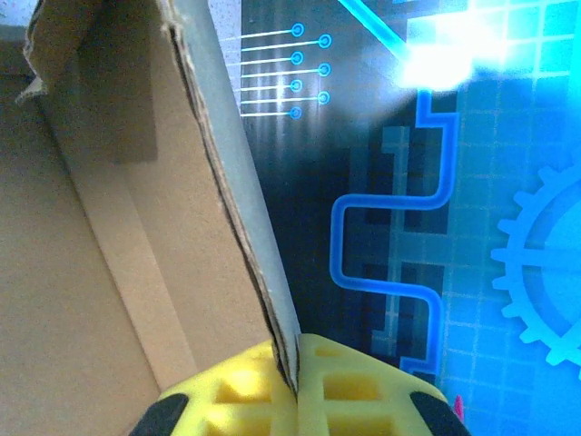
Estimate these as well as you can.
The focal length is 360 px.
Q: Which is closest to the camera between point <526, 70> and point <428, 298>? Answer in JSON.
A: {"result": "point <526, 70>"}
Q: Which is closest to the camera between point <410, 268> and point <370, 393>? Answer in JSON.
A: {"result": "point <370, 393>"}
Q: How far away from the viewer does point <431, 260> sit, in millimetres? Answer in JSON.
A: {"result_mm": 455}
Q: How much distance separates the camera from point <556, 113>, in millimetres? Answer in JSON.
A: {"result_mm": 389}
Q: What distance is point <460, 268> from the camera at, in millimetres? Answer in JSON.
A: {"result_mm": 443}
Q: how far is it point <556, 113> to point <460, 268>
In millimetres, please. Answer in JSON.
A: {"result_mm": 204}
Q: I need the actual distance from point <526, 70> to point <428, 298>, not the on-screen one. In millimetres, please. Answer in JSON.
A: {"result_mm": 291}
